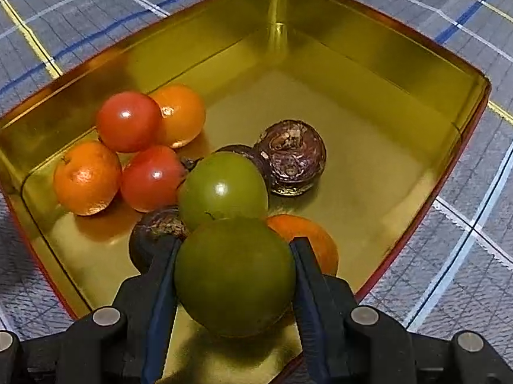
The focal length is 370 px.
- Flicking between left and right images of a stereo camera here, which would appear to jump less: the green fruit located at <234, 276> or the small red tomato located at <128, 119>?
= the small red tomato
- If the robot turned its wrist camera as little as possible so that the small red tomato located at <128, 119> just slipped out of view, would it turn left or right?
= right
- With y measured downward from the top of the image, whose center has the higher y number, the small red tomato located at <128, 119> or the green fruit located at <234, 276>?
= the green fruit
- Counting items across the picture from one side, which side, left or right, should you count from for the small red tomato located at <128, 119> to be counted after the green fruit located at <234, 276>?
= right
